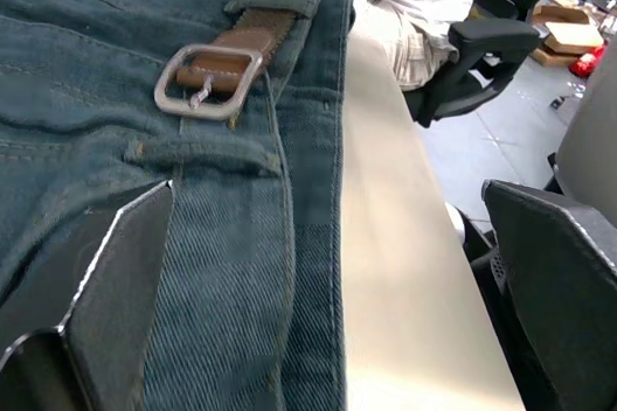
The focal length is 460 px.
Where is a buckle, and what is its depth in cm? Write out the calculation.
Position in the image: (193, 109)
Edge pixels: (161, 76), (249, 86)
Size in the image = sqrt((249 - 161)^2 + (86 - 76)^2) = 89 px
Physical size: about 3.9 cm
Distance = focal length * physical size / size in the image = 460 * 3.9 / 89 = 20.2 cm
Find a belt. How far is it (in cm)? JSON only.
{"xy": [224, 65], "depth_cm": 21.5}
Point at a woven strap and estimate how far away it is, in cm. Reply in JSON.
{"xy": [263, 27], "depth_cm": 24.3}
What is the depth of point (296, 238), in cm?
16.2
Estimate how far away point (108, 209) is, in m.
0.077
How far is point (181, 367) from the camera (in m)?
0.113
